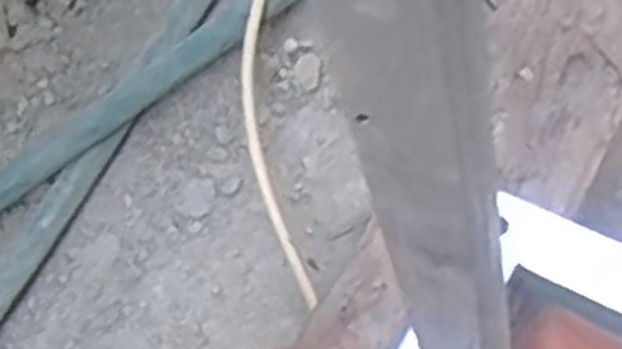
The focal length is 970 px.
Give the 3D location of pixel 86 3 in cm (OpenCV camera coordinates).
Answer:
(-13.9, -10.6, 60.8)

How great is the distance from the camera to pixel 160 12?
1.965 ft

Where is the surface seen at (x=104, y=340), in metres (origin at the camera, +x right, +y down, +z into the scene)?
(-0.116, 0.093, 0.553)

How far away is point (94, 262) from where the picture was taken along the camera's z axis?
1.846 feet

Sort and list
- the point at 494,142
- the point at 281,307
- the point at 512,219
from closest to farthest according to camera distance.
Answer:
the point at 512,219
the point at 494,142
the point at 281,307

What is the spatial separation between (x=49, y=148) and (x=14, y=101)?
0.065 meters

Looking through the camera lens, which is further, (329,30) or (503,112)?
(329,30)

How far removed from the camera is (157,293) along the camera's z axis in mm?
560

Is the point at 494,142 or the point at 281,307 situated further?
the point at 281,307

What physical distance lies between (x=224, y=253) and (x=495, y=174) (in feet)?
0.559

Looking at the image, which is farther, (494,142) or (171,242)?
(171,242)

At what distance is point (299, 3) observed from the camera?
1.965 ft

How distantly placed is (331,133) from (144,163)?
0.363 feet

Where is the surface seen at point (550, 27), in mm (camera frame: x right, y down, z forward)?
(129, -79, 520)

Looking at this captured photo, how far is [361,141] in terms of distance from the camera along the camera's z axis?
57.1 centimetres

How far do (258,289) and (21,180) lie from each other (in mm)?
144

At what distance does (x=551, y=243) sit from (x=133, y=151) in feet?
0.846

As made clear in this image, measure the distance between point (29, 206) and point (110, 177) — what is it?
5.1cm

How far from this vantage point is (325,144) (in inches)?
22.54

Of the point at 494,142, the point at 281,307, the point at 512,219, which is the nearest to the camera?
the point at 512,219

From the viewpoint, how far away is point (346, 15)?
597 mm

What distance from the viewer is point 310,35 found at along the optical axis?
0.594m

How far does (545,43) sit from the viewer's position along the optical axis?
1.694 feet
